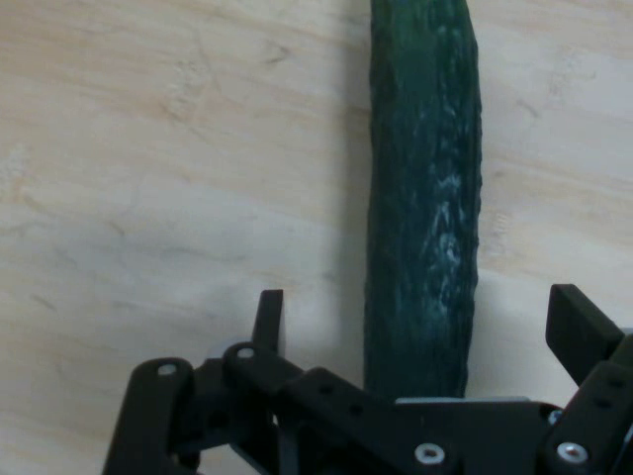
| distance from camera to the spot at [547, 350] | 23 centimeters. |
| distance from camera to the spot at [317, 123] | 23 centimeters. |
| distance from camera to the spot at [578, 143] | 24 centimeters. |
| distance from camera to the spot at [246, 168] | 23 centimeters. |
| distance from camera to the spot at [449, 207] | 20 centimeters. |
